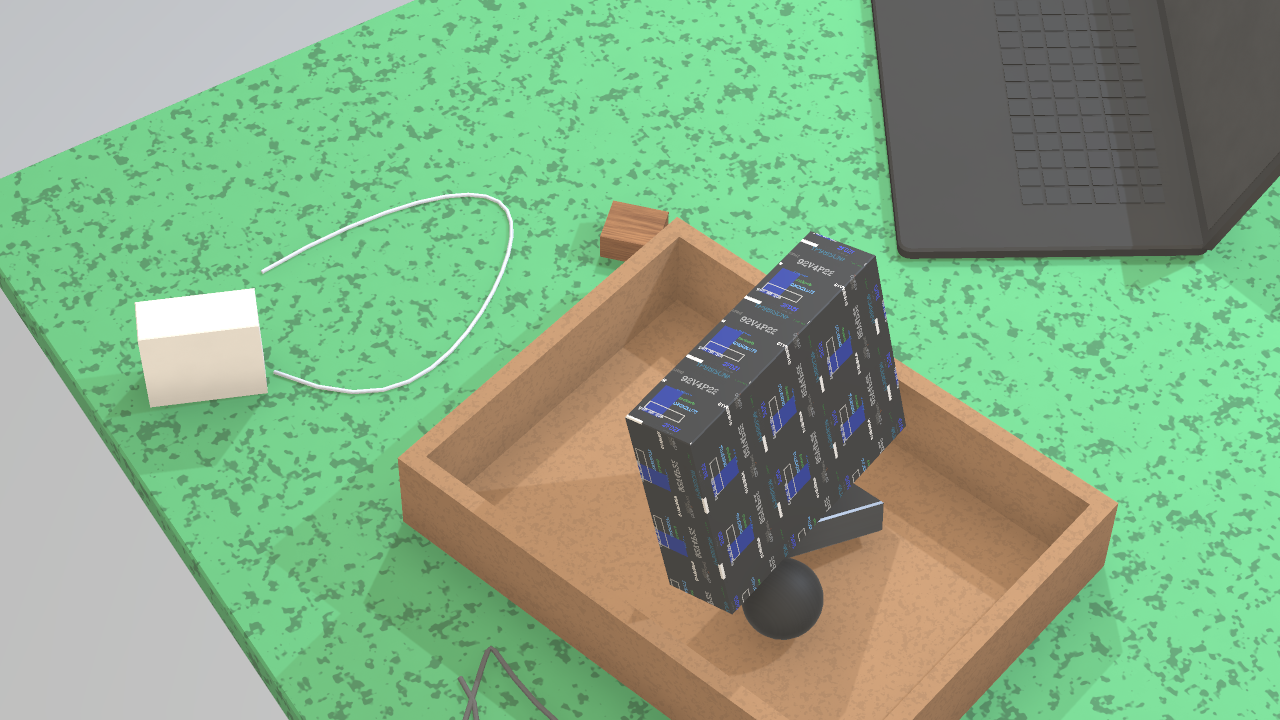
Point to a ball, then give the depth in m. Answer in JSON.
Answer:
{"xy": [785, 601], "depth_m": 2.016}

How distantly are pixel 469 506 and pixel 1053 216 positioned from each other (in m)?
0.551

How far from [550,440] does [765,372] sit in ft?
0.918

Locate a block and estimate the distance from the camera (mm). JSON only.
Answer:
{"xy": [629, 229], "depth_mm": 2267}

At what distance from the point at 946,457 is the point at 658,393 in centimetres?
29.2

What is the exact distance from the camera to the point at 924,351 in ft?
7.299

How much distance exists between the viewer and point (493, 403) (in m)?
2.101

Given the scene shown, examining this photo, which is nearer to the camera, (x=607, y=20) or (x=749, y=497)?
(x=749, y=497)

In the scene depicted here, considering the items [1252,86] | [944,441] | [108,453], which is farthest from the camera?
[108,453]

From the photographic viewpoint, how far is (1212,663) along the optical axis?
2052mm

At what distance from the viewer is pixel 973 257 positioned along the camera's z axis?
228.1 cm

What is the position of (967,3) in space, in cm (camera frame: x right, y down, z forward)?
(27.0, -29.4, 244.3)

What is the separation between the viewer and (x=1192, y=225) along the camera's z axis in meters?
2.292

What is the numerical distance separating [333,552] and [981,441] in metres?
0.465

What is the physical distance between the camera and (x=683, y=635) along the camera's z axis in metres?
2.058

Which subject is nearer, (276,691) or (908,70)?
(276,691)

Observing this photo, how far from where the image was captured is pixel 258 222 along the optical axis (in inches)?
90.52

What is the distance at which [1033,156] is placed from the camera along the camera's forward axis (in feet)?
7.658

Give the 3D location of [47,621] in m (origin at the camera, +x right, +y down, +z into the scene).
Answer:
(-0.595, 0.262, 2.975)
